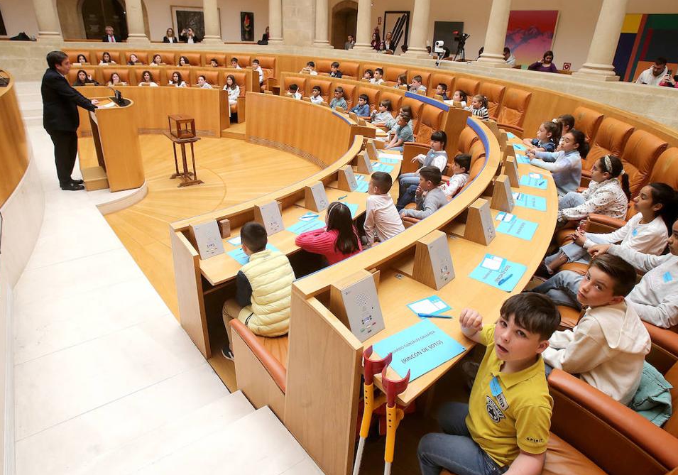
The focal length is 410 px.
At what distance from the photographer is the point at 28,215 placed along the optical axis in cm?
363

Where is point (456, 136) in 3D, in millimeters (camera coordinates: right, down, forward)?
(1556, -1352, 5379)

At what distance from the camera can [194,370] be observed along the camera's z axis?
2610 mm

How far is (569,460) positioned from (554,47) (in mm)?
12184

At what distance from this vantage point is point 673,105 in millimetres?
5368

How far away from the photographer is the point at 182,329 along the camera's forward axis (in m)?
2.91

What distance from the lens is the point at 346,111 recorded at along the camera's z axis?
23.8 ft

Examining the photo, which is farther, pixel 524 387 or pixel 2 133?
pixel 2 133

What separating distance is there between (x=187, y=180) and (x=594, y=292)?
526 cm

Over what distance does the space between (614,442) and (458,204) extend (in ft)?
4.88

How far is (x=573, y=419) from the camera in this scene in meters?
1.58

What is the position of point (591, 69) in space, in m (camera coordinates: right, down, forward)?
(3.94, -2.63, 6.29)

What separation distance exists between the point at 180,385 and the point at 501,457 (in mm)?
1840

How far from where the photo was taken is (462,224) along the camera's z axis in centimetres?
283

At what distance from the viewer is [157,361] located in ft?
8.61

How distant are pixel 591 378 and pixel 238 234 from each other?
6.84ft

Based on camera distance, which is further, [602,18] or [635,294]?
[602,18]

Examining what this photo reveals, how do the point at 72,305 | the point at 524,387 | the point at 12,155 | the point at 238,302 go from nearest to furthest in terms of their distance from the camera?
the point at 524,387 → the point at 238,302 → the point at 72,305 → the point at 12,155

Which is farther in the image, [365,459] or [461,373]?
[461,373]

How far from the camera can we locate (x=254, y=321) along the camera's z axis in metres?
2.24

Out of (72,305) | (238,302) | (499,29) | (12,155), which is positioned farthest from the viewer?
(499,29)

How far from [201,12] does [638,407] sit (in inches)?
670

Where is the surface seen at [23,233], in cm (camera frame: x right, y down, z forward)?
(-268, -3, 340)
